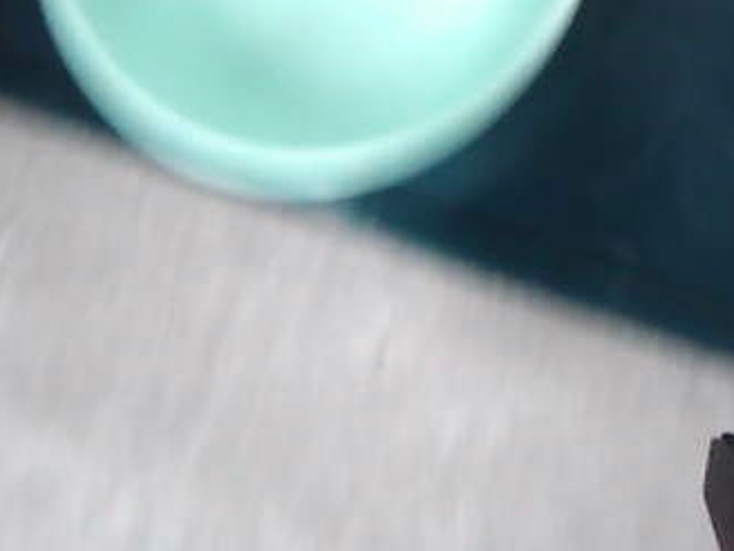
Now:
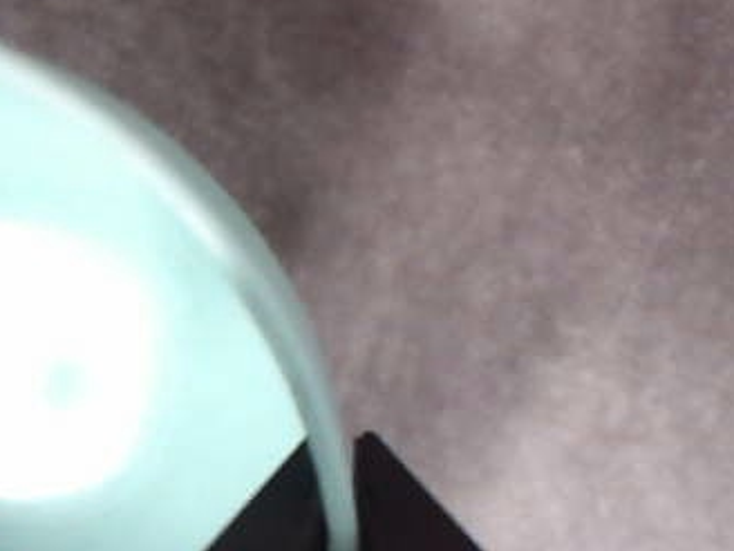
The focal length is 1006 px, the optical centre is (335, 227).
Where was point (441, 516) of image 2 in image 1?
on the gripper
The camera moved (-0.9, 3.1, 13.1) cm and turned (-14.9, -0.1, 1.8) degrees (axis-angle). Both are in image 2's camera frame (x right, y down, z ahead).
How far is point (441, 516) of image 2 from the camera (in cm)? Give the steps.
In image 1: it moves with the camera, so can't triangulate
Depth by eye ≈ 9.9 cm
